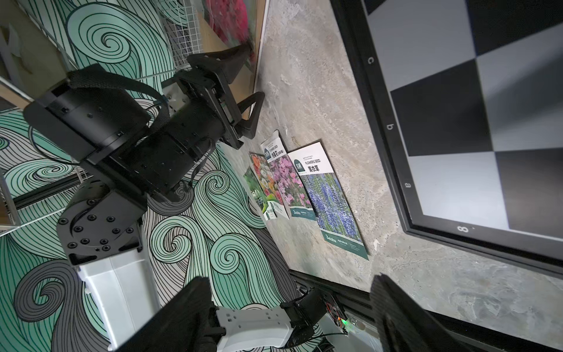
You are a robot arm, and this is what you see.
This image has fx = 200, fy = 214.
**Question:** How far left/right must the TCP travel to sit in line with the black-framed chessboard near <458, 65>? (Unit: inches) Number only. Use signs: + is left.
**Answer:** -3.0

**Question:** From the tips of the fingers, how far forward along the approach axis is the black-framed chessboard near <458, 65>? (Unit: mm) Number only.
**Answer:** 37

